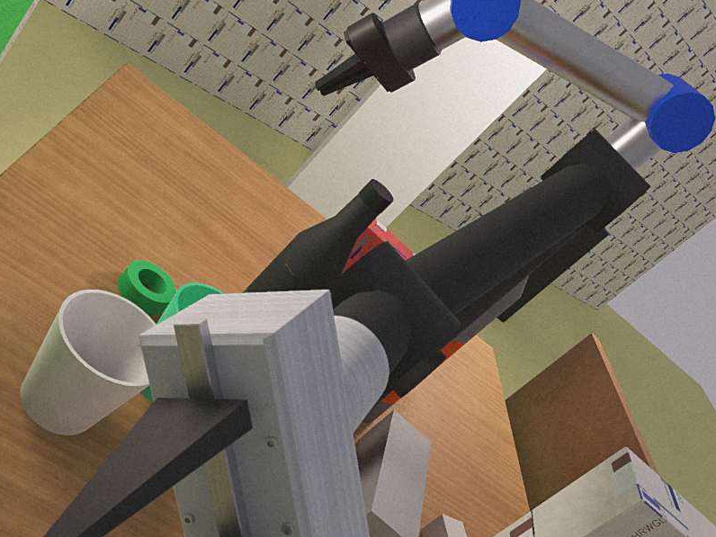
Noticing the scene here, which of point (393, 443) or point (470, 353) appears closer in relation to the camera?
point (393, 443)

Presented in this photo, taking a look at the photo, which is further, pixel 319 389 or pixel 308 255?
pixel 308 255

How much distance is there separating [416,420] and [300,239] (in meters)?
0.337

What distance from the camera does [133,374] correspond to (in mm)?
576

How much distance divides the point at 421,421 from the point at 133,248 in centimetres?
42.3

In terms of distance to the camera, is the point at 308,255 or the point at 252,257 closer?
the point at 308,255

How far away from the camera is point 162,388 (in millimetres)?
265

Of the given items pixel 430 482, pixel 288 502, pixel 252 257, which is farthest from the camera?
pixel 252 257

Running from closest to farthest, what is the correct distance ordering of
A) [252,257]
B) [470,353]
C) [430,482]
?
[430,482]
[252,257]
[470,353]

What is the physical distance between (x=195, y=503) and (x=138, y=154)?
706 mm

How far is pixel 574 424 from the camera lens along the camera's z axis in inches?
46.78

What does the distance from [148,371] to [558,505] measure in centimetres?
39.1

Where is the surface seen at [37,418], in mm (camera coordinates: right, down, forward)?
(-237, 111, 541)

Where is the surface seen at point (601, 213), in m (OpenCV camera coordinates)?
(0.194, -0.044, 0.583)

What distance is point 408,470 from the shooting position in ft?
2.436

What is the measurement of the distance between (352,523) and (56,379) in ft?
0.995

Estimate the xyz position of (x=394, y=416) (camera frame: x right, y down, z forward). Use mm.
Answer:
(39, 161, 795)

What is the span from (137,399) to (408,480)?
0.915 ft

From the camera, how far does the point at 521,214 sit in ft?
1.648

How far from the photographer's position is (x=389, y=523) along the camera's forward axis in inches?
26.11

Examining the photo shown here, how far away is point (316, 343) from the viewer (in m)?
0.275

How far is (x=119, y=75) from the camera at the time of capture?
1.016m

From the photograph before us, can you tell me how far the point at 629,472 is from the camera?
514 mm
